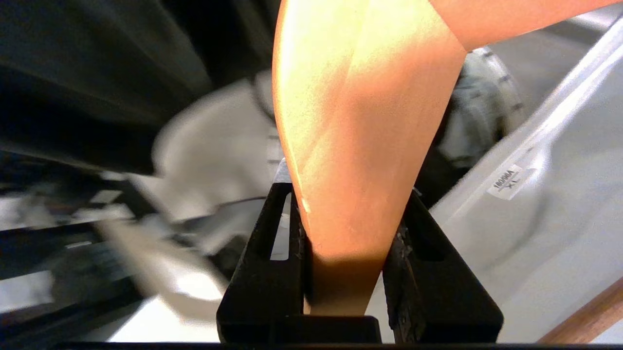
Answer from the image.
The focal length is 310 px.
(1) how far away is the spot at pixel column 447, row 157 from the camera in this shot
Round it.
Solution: The camera is 46 centimetres from the spot at pixel column 447, row 157.
